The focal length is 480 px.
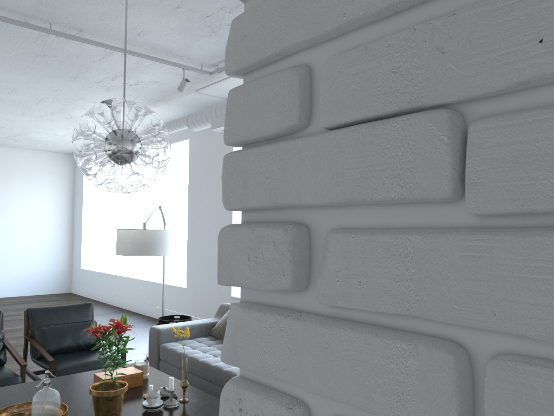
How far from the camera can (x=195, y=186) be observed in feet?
23.7

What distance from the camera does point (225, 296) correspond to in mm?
6526

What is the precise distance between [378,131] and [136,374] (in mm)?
3275

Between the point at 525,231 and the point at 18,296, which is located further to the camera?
the point at 18,296

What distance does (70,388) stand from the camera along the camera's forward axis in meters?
3.20

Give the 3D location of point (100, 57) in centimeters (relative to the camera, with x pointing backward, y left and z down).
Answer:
(-491, 181, -154)

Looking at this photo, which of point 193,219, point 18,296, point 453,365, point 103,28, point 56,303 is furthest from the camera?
point 18,296

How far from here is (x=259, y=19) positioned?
0.47 meters

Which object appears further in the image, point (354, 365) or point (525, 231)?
point (354, 365)

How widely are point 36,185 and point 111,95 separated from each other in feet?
18.2

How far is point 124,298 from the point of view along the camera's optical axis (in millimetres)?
8930

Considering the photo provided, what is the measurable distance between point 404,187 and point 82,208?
37.4ft

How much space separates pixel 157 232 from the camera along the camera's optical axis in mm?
3700

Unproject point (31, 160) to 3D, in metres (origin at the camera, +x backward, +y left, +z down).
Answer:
(-10.68, 5.47, -1.05)

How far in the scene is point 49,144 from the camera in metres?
10.0

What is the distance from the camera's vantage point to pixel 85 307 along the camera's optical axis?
497cm

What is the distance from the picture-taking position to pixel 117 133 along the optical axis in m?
2.57

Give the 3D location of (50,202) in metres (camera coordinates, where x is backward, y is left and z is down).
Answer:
(-10.92, 5.15, -0.12)

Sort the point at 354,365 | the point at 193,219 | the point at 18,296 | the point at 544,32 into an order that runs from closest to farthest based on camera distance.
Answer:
the point at 544,32 < the point at 354,365 < the point at 193,219 < the point at 18,296

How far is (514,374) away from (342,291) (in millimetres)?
137

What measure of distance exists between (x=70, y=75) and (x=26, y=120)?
2862 mm

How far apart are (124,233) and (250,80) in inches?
133
